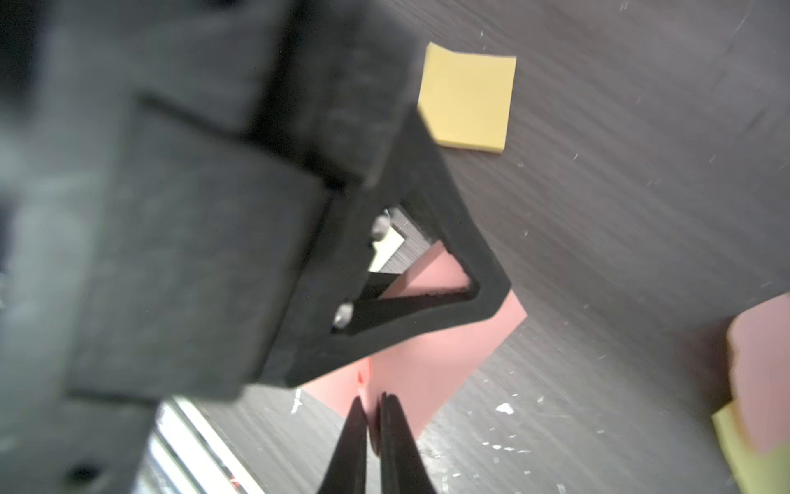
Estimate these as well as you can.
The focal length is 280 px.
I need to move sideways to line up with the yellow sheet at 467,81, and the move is 2.8in right.
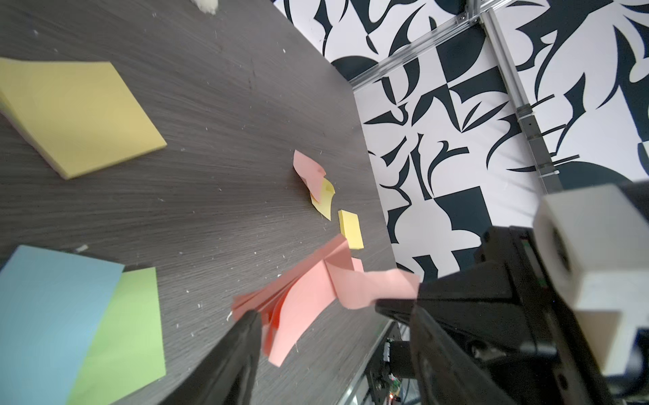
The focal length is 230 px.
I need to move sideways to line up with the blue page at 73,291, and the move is 6.4in left.
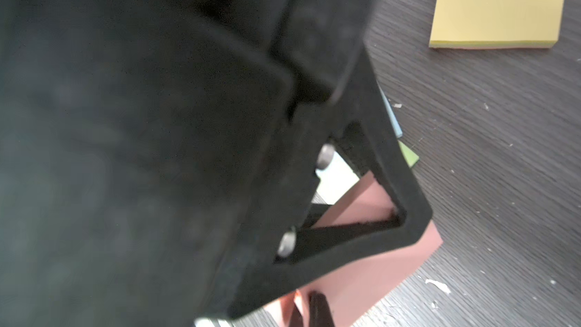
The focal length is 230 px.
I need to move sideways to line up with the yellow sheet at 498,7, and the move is 5.0in right.
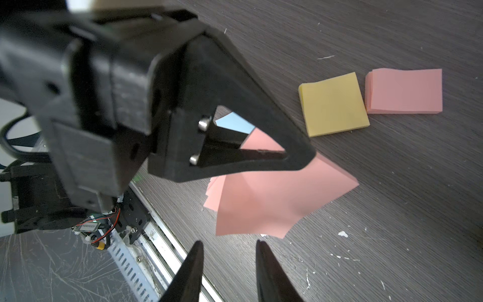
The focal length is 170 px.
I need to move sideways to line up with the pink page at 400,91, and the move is 8.2in right.
